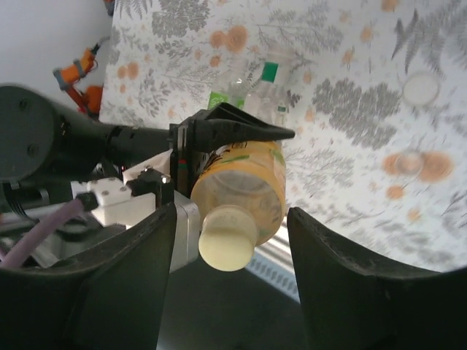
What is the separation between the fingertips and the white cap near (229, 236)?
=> 1.3 cm
